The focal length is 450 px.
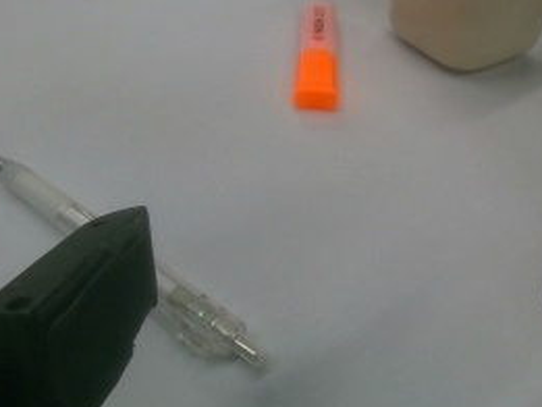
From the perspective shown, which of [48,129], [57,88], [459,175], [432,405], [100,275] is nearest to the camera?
[100,275]

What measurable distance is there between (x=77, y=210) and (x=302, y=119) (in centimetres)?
11.6

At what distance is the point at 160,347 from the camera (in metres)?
0.151

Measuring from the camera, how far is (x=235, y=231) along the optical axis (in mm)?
185

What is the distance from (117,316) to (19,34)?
28.3 cm

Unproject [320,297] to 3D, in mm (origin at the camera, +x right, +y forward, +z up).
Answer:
(18, 163, -34)

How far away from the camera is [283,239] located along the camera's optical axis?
7.16 inches

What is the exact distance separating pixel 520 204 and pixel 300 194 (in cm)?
10.0

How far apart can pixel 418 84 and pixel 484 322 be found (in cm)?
15.7

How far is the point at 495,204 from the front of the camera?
0.639 feet

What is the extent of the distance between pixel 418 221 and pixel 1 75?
9.37 inches

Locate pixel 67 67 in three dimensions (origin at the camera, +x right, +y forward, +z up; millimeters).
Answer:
(-117, 269, 79)

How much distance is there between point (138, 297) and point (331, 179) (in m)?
0.134

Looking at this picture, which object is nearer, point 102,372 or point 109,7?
point 102,372

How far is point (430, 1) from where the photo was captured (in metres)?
0.254

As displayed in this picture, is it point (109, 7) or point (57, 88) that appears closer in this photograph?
point (57, 88)

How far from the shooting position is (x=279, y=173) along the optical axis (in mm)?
208

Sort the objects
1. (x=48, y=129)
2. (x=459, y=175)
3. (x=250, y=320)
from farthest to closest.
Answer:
(x=48, y=129) → (x=459, y=175) → (x=250, y=320)

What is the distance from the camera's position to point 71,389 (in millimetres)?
66

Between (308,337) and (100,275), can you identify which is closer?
(100,275)

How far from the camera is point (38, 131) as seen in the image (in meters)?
0.228

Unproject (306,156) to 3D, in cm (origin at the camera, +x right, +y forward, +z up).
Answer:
(1.7, 21.6, 2.2)

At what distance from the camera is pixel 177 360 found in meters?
0.148
